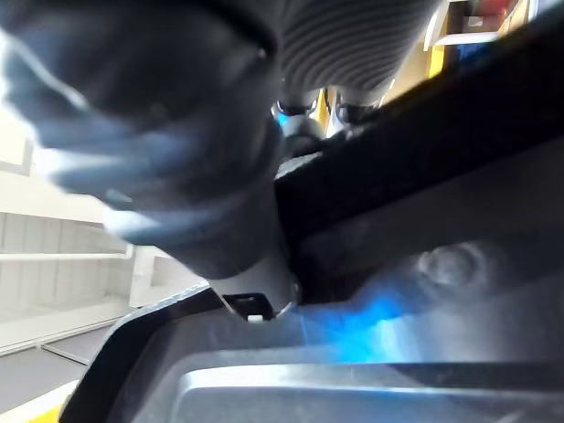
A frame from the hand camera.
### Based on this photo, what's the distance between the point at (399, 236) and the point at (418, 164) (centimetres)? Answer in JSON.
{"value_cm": 2.3}

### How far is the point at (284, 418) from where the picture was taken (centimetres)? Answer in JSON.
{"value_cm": 9.2}

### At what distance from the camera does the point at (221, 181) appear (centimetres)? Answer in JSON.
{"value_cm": 6.2}

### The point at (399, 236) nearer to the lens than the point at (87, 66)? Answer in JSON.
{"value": false}

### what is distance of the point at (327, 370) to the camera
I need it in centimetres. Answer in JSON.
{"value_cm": 9.1}

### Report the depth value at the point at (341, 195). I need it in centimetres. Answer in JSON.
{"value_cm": 9.3}

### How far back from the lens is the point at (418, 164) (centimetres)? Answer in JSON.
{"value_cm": 8.8}

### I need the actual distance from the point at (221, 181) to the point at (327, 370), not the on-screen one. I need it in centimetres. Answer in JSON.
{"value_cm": 7.2}

